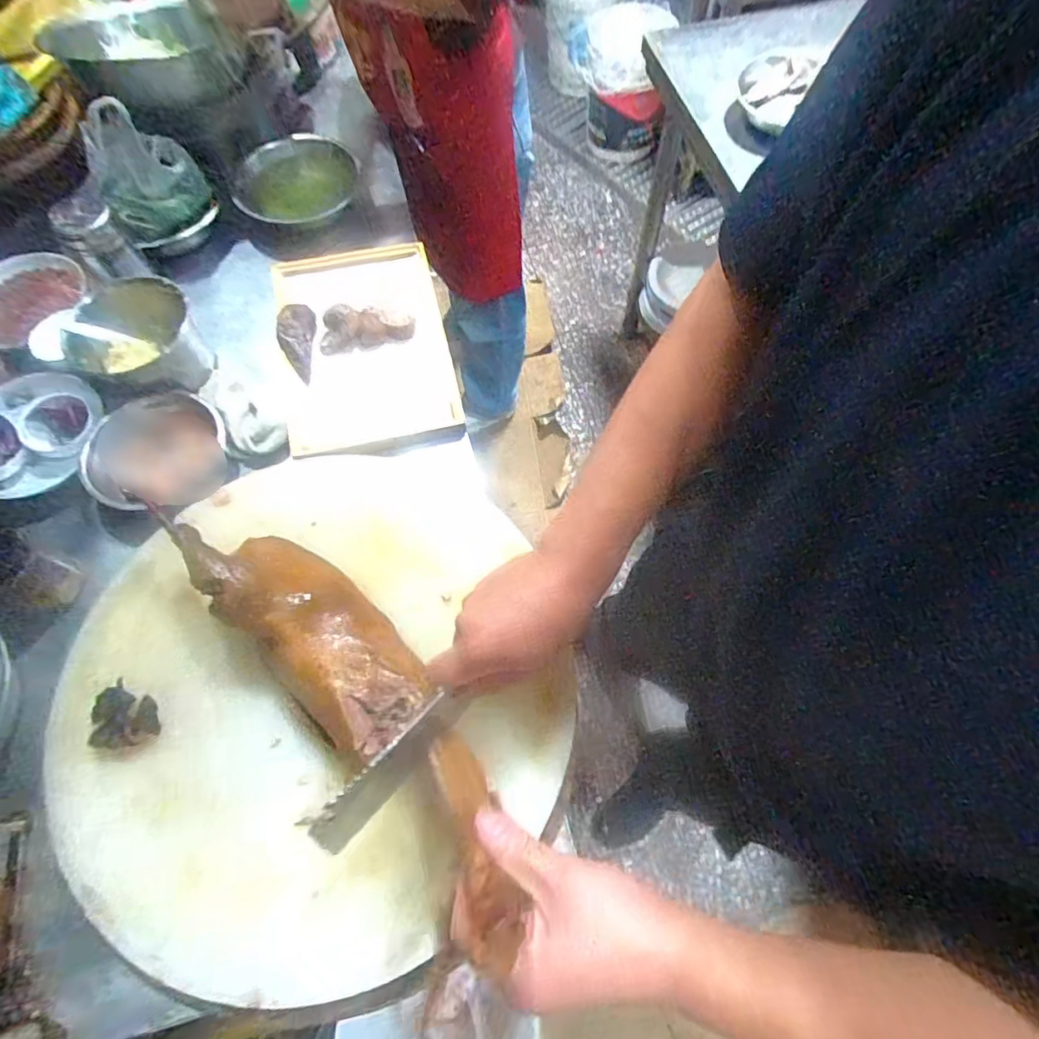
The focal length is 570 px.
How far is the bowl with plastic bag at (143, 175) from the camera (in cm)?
83.1
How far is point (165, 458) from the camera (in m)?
0.704
